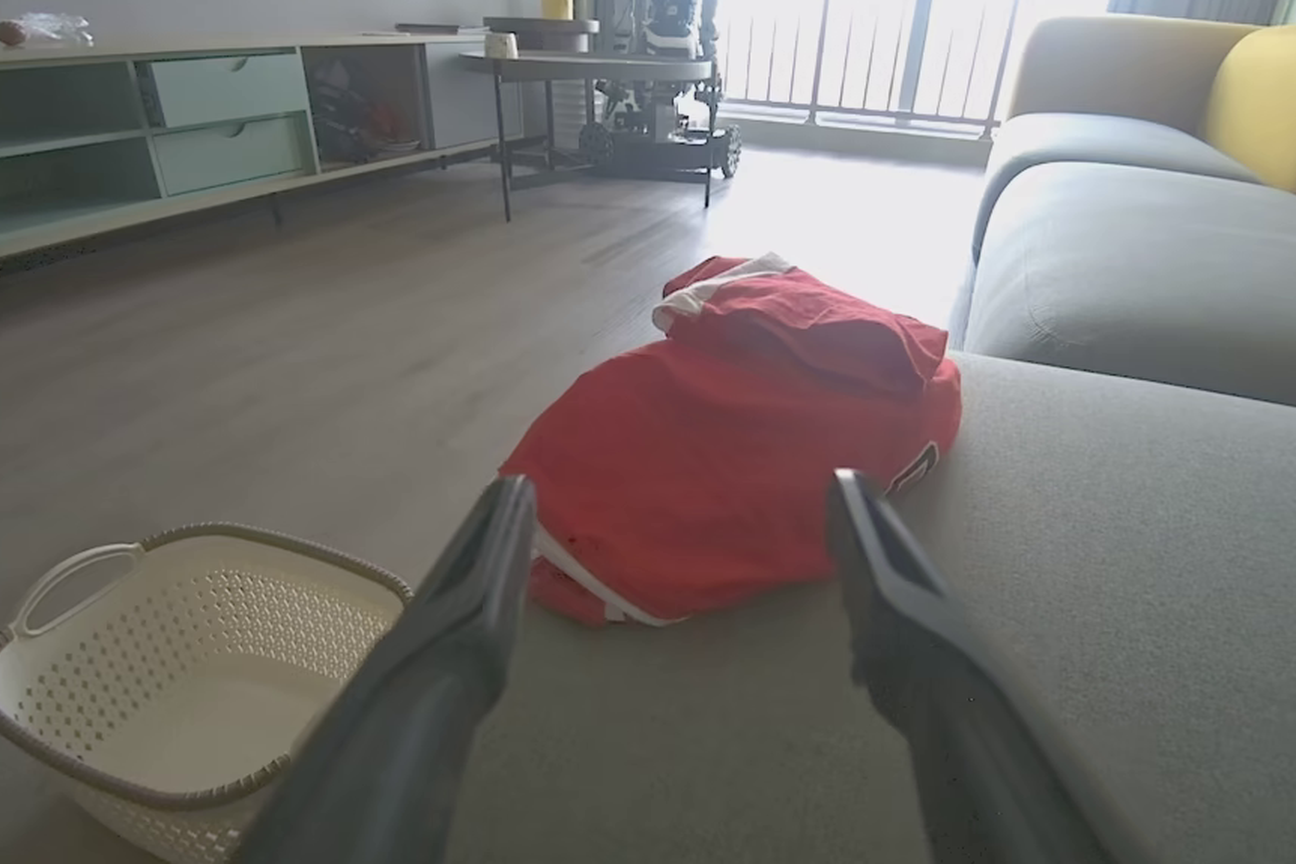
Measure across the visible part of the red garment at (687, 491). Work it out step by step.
True size ≈ 18.8 cm
Endpoints: (568, 613), (870, 305)
Size in pixels = √((870 - 568)² + (613 - 305)²) = 431 px
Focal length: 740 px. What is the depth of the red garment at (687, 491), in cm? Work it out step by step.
Depth = focal length × true size / size in pixels = 740 × 18.8 / 431 = 32.3 cm
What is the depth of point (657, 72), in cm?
213.4
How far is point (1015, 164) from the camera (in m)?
1.645
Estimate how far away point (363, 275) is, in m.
1.735
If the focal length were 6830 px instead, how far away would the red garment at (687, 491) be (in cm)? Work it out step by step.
Depth = focal length × true size / size in pixels = 6830 × 18.8 / 431 = 297.9 cm
